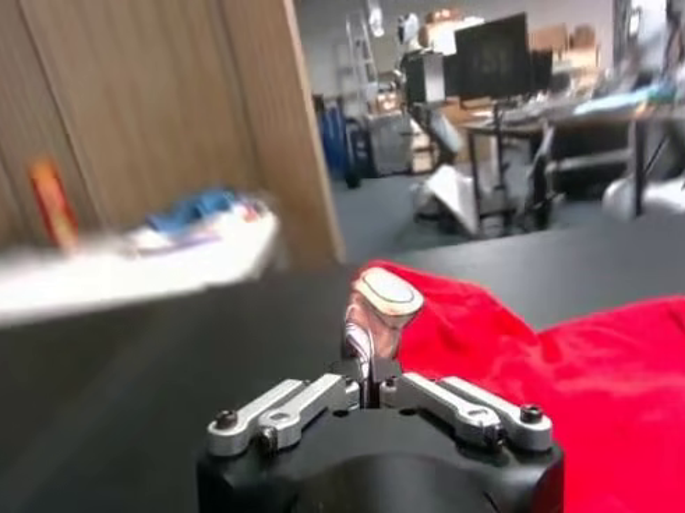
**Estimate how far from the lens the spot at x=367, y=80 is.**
about 7.09 metres

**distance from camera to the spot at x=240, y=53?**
about 1.25 metres

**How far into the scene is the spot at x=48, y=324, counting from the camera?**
about 0.59 metres

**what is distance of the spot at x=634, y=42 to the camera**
about 2.46 metres

